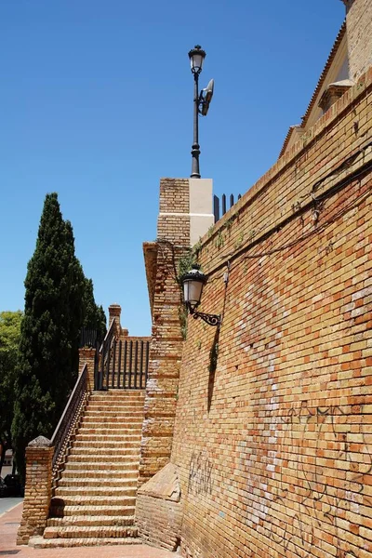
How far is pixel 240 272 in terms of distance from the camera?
266 inches

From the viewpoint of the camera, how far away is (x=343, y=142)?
4.45 m

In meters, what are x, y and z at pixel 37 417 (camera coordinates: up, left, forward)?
(-5.24, 5.63, 20.25)

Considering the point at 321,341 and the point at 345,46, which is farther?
the point at 345,46

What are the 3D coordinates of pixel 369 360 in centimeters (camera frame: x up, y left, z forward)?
(-55, -123, 357)

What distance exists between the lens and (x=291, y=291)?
198 inches

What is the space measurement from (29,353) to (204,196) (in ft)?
43.7

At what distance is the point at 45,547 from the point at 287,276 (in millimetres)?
5901

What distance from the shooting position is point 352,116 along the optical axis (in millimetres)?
4340

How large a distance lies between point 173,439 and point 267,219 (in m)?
4.83

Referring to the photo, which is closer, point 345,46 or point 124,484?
point 124,484

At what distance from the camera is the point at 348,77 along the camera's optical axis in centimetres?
1482

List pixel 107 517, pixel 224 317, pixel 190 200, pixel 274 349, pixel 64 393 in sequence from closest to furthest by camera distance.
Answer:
pixel 274 349
pixel 224 317
pixel 107 517
pixel 190 200
pixel 64 393

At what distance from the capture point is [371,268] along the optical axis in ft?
12.2

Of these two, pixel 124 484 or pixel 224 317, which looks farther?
pixel 124 484

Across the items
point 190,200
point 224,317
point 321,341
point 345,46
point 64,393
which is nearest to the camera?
point 321,341

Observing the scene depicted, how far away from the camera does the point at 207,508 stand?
6531 mm

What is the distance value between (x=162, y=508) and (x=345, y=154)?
601cm

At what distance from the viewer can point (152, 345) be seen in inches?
388

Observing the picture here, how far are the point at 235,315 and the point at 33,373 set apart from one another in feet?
52.4

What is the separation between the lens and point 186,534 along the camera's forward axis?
7.26 metres

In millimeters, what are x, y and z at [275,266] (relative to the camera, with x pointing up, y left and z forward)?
(131, -935, 5555)

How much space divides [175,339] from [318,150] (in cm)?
560
